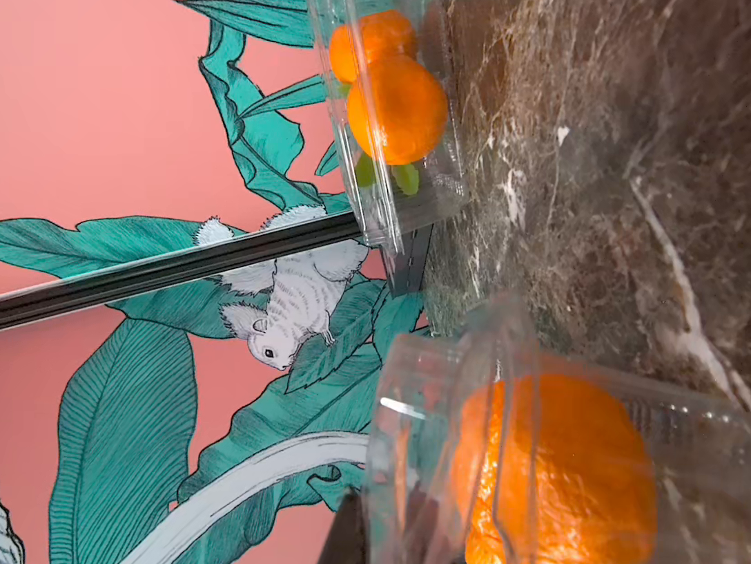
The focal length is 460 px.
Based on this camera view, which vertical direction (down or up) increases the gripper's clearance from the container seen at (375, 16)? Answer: down
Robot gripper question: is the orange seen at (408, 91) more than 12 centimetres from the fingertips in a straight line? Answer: Yes.
